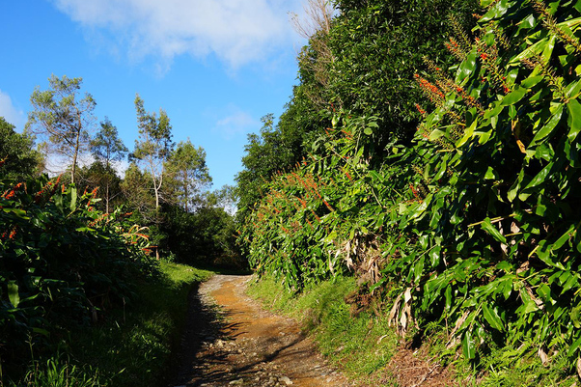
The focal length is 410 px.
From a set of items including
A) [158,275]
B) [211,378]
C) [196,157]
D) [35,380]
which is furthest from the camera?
[196,157]

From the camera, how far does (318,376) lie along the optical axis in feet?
16.9

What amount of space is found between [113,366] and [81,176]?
31.3 metres

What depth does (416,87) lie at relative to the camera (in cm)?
586

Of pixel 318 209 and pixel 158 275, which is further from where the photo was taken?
pixel 158 275

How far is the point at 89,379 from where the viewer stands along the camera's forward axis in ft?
10.8

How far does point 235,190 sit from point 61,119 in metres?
21.0

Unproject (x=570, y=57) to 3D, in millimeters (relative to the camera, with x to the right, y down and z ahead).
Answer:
(1448, -706, 2226)

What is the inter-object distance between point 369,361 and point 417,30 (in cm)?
459

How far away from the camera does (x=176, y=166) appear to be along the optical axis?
41.2m

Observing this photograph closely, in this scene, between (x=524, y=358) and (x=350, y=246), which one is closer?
(x=524, y=358)

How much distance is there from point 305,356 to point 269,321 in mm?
2552

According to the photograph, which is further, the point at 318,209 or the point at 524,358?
the point at 318,209

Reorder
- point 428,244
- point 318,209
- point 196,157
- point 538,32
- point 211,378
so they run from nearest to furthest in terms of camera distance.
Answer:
1. point 538,32
2. point 428,244
3. point 211,378
4. point 318,209
5. point 196,157

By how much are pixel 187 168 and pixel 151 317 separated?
134 ft

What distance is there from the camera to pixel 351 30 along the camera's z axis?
682 centimetres

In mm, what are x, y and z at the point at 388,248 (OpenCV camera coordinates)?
(1047, 589, 4548)

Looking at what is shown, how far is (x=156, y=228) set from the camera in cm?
2745

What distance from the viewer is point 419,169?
4.01 m

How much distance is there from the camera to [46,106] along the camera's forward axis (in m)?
30.6

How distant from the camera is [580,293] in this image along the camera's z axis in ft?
8.45

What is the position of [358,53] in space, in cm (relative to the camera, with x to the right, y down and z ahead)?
(105, -218, 648)

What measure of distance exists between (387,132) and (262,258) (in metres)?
6.59
